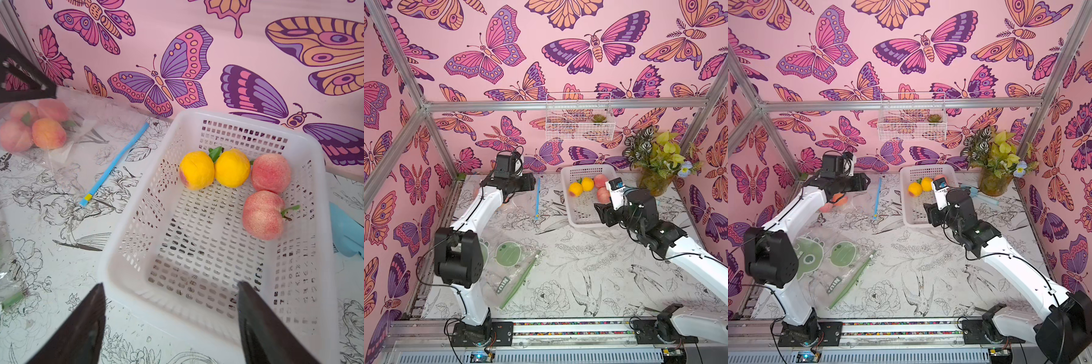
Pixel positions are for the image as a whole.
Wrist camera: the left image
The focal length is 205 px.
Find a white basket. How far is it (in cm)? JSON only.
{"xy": [136, 246], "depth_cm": 31.3}
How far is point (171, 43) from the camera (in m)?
0.453
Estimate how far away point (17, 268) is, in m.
0.351
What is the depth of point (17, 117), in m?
0.476
